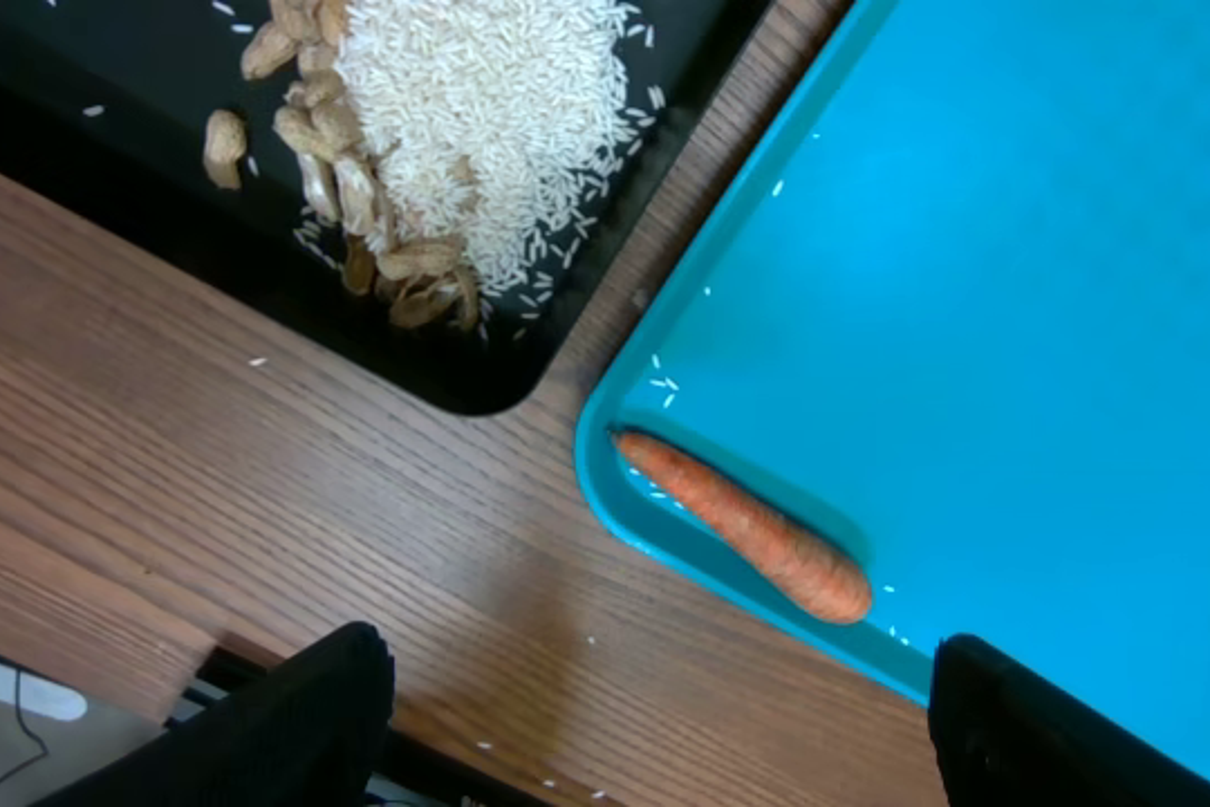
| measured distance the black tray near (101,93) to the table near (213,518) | 16.3 centimeters |
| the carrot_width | 2.2 centimeters |
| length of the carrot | 12.2 centimeters |
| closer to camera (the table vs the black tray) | The black tray |
